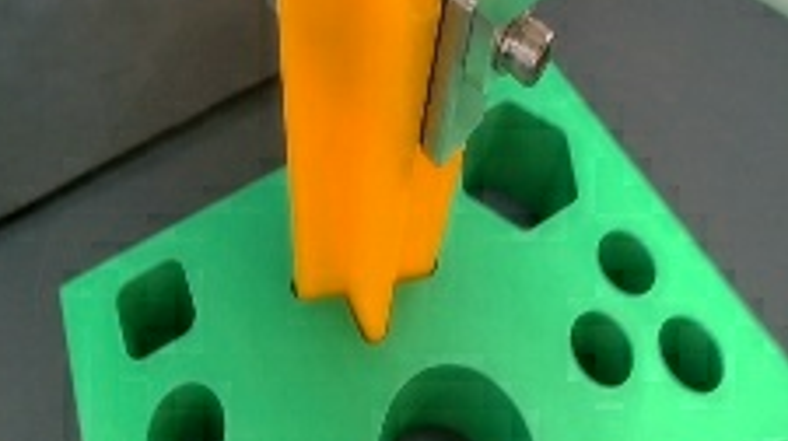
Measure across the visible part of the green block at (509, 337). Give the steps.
Physical span: about 25.5 cm
Opposite edges: (68, 337), (768, 337)
Apparent span = 768 - 68 = 700 px
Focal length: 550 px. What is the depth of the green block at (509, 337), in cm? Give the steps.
Distance = focal length * physical span / apparent span = 550 * 25.5 / 700 = 20.0 cm
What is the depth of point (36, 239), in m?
0.283
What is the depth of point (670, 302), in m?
0.203
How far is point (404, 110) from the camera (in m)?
0.128
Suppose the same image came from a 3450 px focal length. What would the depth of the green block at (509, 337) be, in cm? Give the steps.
Distance = focal length * physical span / apparent span = 3450 * 25.5 / 700 = 125.7 cm
